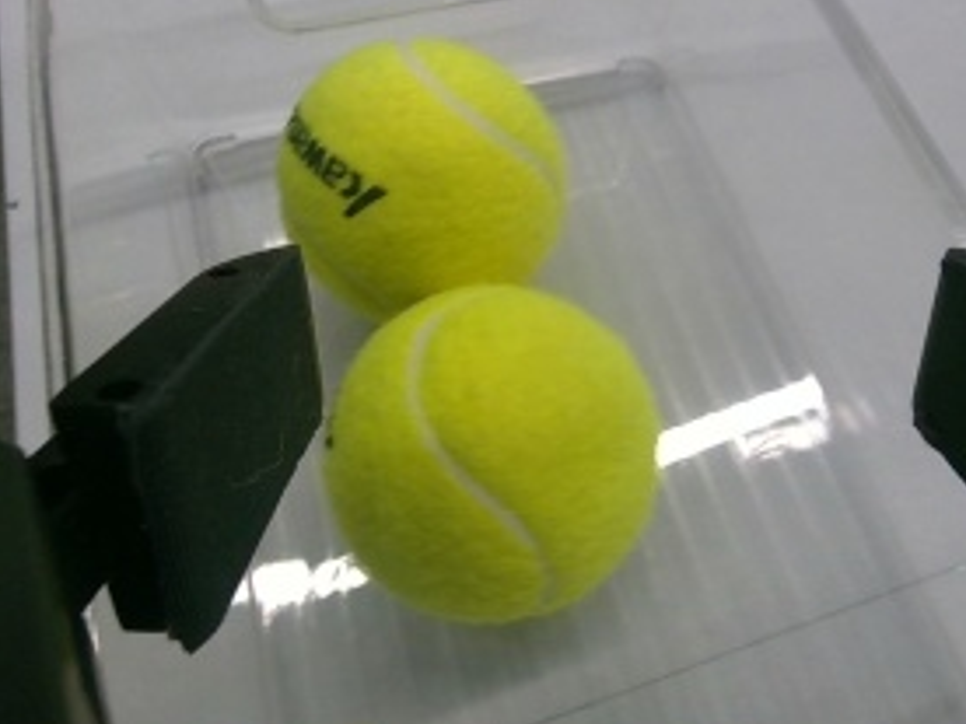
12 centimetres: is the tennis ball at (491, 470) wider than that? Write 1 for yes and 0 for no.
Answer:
0
